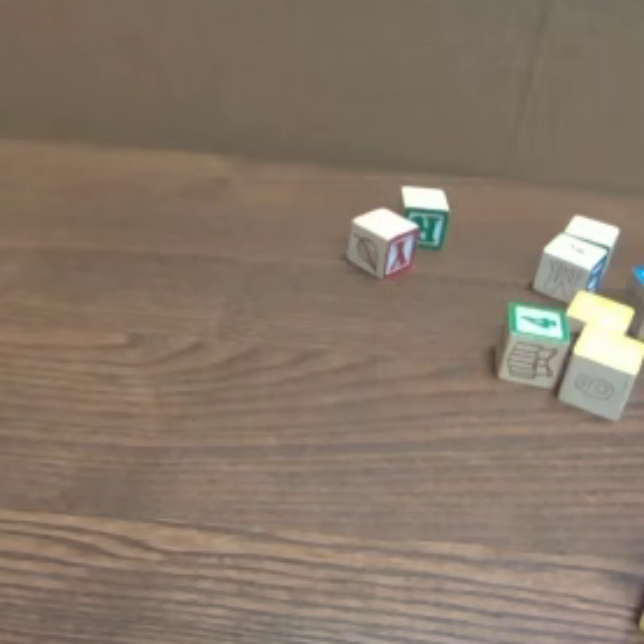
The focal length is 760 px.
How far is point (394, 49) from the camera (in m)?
0.576
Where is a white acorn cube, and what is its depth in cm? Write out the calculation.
Position in the image: (382, 233)
Endpoints: (349, 238), (415, 249)
Apparent size = √((415 − 349)² + (249 − 238)²) = 67 px
True size ≈ 4.2 cm
Depth = focal length × true size / apparent size = 760 × 4.2 / 67 = 47.6 cm
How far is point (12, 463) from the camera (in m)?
0.319
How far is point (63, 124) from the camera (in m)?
0.633
